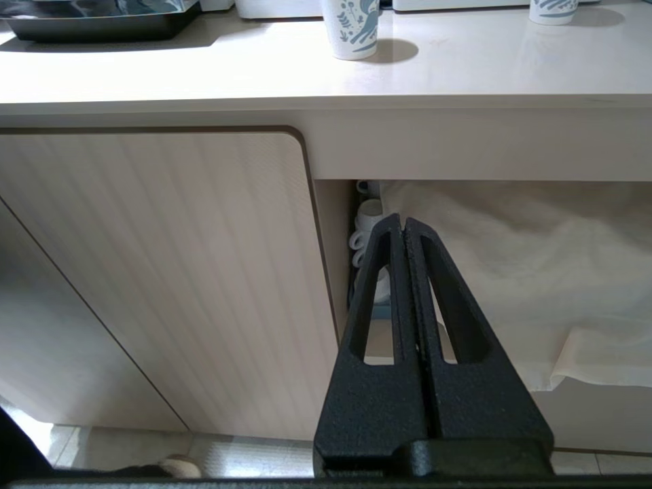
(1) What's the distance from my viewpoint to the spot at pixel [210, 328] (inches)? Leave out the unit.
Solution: 30.1
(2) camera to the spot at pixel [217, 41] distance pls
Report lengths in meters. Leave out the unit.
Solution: 0.585
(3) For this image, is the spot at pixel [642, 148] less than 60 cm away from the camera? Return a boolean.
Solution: True
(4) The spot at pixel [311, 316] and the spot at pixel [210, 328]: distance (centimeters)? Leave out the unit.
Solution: 18.6
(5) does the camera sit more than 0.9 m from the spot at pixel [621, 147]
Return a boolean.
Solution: False
